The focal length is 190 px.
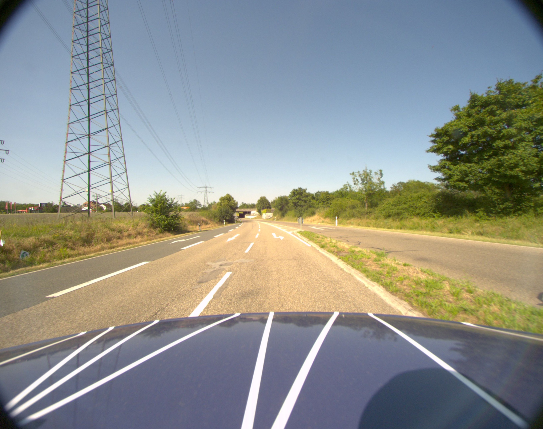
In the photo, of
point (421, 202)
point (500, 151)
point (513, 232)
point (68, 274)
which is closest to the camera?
point (68, 274)

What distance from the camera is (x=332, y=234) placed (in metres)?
15.3

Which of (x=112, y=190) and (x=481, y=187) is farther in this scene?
(x=112, y=190)

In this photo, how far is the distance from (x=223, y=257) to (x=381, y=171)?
21.0 meters

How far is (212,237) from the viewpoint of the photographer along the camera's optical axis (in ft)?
53.6

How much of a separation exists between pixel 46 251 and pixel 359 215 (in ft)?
90.6

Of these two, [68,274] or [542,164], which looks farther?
[542,164]

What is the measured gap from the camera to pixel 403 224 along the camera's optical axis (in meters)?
17.5

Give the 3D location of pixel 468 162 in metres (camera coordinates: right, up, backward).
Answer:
(13.28, 3.50, -12.90)

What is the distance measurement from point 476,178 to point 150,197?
26.3 meters

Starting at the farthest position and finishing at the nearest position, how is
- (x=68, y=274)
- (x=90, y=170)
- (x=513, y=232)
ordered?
(x=90, y=170)
(x=513, y=232)
(x=68, y=274)

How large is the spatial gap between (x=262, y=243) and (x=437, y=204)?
48.3 feet

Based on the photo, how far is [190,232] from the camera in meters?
23.8

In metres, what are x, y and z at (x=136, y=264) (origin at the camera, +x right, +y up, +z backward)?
(-5.30, -1.96, -7.51)

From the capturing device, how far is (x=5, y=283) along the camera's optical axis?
5.78 meters

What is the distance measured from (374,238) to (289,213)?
45.3 metres

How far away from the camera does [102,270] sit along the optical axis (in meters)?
6.76

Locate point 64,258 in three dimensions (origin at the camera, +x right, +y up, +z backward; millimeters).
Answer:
(-10289, -2185, -9544)

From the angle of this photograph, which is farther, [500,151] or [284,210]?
[284,210]

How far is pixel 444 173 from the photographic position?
12.7m

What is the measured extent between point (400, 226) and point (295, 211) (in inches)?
1377

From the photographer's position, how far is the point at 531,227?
389 inches

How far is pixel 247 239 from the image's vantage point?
14.0 metres
